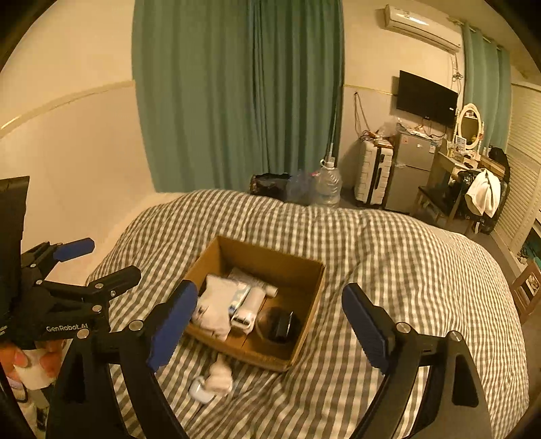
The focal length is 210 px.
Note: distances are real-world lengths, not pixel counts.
Between pixel <261, 123> and pixel <237, 404>, what's the distance?
approx. 2354mm
Between pixel <198, 178> and pixel <239, 312>, what's the distance?
approx. 1187mm
Between pixel <438, 270> and pixel <402, 298>, what's the distance?
approx. 141mm
